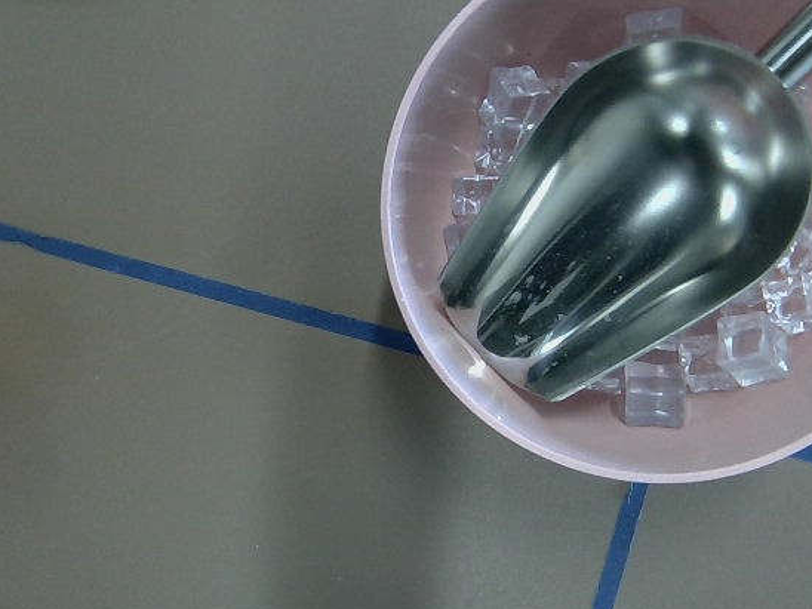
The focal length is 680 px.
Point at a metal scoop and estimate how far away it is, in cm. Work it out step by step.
Pixel: (657, 190)
Edges: (618, 54), (761, 276)
Size in pixels = sqrt((761 - 618)^2 + (276 - 54)^2) = 264 px
Physical size: about 9.4 cm
Distance from the camera = focal length * physical size / size in pixels = 680 * 9.4 / 264 = 24.2 cm
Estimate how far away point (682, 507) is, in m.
0.339
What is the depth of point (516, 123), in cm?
30.2
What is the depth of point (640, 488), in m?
0.341
